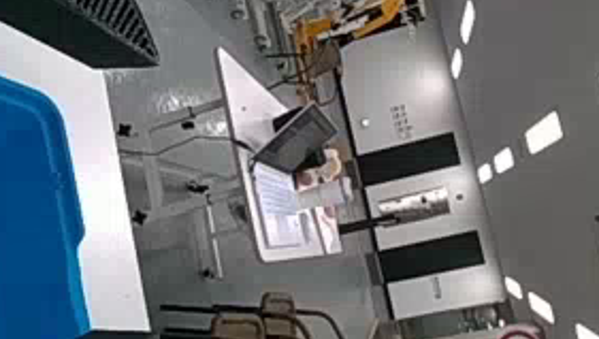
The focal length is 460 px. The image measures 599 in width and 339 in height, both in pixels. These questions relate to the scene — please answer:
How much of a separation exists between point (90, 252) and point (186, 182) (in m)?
2.022

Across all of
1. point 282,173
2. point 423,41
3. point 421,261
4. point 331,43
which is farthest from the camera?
point 421,261

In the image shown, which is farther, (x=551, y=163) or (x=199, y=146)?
(x=551, y=163)

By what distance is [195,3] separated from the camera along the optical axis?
333.5 cm

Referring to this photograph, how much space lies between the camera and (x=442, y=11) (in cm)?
825.5

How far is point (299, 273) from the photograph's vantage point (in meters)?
4.200

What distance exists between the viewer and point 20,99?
370 millimetres

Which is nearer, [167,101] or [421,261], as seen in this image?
[167,101]

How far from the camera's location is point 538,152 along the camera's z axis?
17.879 ft

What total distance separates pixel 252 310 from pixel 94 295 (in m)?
1.352

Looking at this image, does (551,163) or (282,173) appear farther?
(551,163)

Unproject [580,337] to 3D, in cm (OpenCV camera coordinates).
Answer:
(328.2, 196.4, 506.4)

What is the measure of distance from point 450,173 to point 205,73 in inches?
257.07

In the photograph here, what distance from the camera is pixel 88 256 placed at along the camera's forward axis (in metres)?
0.492

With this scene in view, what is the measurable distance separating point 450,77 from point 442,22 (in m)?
0.988

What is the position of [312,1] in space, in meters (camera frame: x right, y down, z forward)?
(0.159, -1.947, 5.479)

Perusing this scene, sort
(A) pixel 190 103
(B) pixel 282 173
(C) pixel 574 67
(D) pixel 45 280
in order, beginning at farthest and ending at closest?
(C) pixel 574 67 > (A) pixel 190 103 > (B) pixel 282 173 > (D) pixel 45 280

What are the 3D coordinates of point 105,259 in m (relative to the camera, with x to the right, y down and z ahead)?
(-0.213, 0.099, 0.518)

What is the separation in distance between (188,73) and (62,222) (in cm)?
264.3

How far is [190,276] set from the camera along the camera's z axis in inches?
88.04

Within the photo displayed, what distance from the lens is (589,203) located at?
4235mm

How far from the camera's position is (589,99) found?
3.809 metres

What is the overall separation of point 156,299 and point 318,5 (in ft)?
14.863
